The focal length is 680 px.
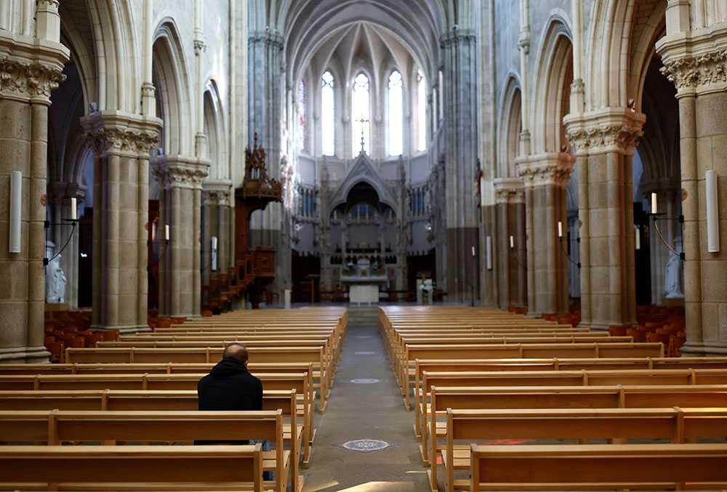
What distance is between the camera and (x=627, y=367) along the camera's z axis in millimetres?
6648

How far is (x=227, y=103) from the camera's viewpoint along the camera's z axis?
23.5 meters

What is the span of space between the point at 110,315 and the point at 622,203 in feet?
33.6

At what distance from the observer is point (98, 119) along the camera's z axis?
1312 centimetres

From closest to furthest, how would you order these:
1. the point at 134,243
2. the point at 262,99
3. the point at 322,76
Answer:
the point at 134,243
the point at 262,99
the point at 322,76

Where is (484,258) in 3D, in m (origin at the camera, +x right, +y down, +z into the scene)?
(4.32, 0.44, 24.28)

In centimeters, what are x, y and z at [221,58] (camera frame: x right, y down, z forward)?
(-464, -612, 2217)

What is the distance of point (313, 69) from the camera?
51531 millimetres

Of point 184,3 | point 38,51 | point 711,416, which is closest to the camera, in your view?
point 711,416

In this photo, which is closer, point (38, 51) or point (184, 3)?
point (38, 51)

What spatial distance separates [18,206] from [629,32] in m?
11.4

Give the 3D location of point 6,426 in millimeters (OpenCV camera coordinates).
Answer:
(-1995, 1011, 3795)

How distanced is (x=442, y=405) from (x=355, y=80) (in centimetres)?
5031

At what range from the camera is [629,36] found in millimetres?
13484

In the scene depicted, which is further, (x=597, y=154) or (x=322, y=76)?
(x=322, y=76)

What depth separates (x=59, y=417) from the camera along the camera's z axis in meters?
3.66

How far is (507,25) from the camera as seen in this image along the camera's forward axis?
2123cm

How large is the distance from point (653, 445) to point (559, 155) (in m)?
16.0

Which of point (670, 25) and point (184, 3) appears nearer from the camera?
point (670, 25)

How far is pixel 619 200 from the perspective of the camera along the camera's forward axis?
44.1 feet

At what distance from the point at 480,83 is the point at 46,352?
18973mm

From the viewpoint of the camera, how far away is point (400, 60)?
50.7 metres

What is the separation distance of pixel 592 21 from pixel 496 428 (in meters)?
12.0
